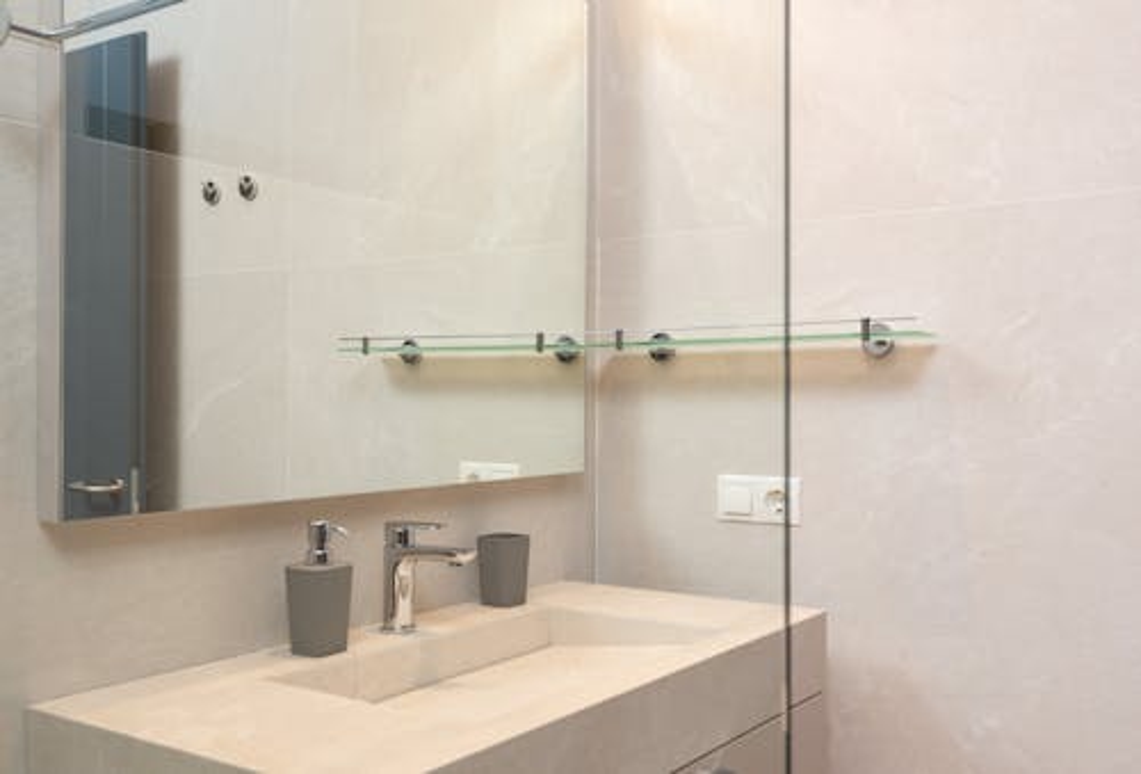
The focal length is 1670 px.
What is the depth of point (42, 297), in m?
2.042
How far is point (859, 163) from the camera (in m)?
2.740
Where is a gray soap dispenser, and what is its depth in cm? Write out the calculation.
Location: (320, 594)
Opposite edges: (318, 654), (322, 521)
Span in the image = √((322 - 318)² + (654 - 521)²) = 133 px
Real span ≈ 17.9 cm
Depth = focal length · real span / span in the image = 1670 · 17.9 / 133 = 224.8 cm
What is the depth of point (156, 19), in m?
2.138
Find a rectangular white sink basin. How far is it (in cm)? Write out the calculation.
Location: (491, 649)
Opposite edges: (281, 676), (710, 631)
Span in the image = √((710 - 281)² + (676 - 631)²) = 431 px
Real span ≈ 63.3 cm
Depth = focal length · real span / span in the image = 1670 · 63.3 / 431 = 245.3 cm
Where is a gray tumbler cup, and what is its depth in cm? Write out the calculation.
Location: (503, 569)
Opposite edges: (503, 606), (505, 533)
Span in the image = √((505 - 503)² + (606 - 533)²) = 73 px
Real span ≈ 11.4 cm
Depth = focal length · real span / span in the image = 1670 · 11.4 / 73 = 260.8 cm
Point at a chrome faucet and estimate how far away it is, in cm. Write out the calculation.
Location: (407, 569)
Opposite edges: (386, 631), (427, 521)
Span in the image = √((427 - 386)² + (631 - 521)²) = 117 px
Real span ≈ 17.0 cm
Depth = focal length · real span / span in the image = 1670 · 17.0 / 117 = 242.6 cm
